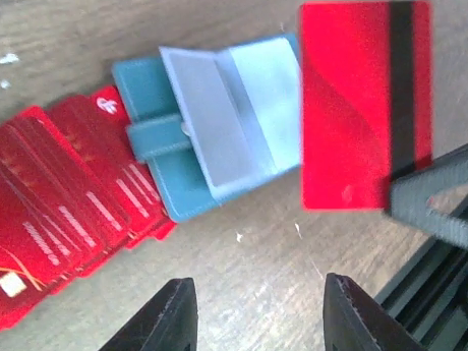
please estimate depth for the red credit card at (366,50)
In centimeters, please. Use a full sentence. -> Along the camera's viewing axis, the red credit card at (366,50) is 16.0cm out.
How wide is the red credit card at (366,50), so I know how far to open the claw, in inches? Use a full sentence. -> The real width of the red credit card at (366,50) is roughly 2.1in.
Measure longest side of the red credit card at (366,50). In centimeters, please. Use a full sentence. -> Lengthwise, the red credit card at (366,50) comes in at around 8.3cm.
